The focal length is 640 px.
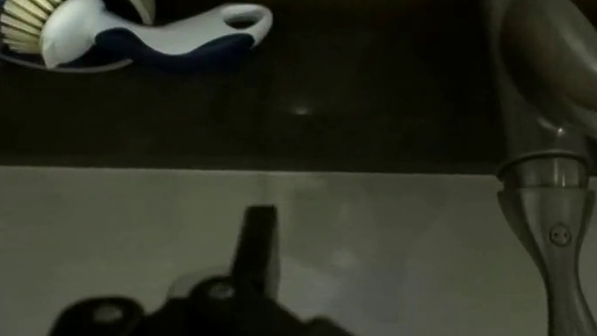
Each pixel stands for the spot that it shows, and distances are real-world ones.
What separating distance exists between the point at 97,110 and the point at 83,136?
0.068 ft

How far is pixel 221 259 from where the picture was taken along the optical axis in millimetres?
432

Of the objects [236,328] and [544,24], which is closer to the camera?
[236,328]

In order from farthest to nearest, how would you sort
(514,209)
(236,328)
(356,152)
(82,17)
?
1. (356,152)
2. (82,17)
3. (514,209)
4. (236,328)

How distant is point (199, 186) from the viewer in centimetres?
44.8

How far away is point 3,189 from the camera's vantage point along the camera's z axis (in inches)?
18.00

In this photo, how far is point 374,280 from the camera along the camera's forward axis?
42.3 cm

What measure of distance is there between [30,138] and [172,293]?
0.151 metres

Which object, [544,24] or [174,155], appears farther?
[174,155]

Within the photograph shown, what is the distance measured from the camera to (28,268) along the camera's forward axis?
43.9 cm

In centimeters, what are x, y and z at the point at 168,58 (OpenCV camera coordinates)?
(-8.0, -6.8, 40.3)

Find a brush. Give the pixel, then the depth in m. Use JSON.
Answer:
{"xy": [179, 35], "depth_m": 0.405}

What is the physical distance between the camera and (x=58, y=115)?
46.2 centimetres

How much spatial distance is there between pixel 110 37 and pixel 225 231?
144 millimetres

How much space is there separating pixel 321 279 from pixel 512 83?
0.578 feet

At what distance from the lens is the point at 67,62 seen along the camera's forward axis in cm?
41.1

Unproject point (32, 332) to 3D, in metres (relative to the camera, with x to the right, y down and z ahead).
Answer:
(-0.171, 0.106, 0.425)

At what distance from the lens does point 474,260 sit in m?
0.423
